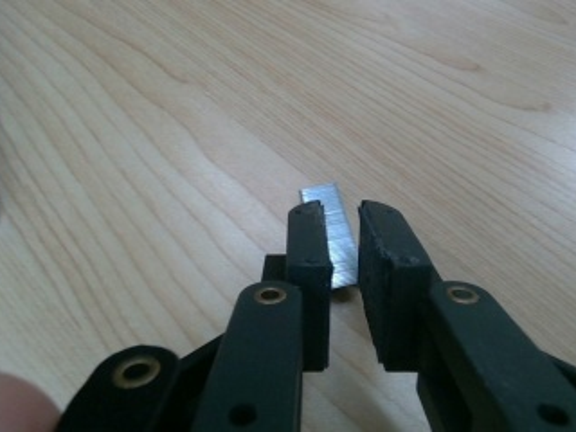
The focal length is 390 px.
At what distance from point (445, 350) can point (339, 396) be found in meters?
0.052

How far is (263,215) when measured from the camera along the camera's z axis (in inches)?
5.27

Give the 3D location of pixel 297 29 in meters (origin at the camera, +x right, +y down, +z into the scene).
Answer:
(0.005, -0.087, 0.183)

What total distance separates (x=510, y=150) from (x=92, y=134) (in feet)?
0.527

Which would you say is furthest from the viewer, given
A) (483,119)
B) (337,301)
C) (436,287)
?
(483,119)

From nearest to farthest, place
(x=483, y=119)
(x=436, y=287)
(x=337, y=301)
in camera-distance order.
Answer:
(x=436, y=287)
(x=337, y=301)
(x=483, y=119)

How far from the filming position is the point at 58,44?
0.613 feet

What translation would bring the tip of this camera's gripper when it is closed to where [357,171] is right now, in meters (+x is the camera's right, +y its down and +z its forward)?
(0.010, -0.024, 0.029)

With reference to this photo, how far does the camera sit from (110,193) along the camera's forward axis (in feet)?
0.466

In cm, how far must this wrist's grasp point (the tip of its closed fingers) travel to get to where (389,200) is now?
3.3

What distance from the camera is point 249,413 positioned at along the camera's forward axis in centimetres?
4.9

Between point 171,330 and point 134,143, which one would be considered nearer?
point 171,330

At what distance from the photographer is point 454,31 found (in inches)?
6.95

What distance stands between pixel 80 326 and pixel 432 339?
102 mm

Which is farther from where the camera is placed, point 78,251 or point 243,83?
point 243,83

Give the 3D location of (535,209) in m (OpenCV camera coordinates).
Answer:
(0.085, -0.002, 0.129)

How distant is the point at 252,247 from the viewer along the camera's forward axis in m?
0.128

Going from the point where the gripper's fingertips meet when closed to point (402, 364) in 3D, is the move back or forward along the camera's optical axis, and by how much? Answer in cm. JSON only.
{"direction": "back", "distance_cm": 3.6}

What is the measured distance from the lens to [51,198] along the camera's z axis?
0.143 meters

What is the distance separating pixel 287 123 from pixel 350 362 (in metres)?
0.092

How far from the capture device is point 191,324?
0.382 feet

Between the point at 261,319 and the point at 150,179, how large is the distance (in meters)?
0.097

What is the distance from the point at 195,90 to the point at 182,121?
0.017 meters

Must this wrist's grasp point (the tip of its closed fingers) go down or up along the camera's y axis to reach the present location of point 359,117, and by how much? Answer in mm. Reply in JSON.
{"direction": "up", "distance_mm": 47}

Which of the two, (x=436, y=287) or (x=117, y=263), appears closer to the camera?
(x=436, y=287)

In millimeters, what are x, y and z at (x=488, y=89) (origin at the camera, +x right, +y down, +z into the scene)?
(84, -53, 158)

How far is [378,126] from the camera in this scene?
0.494ft
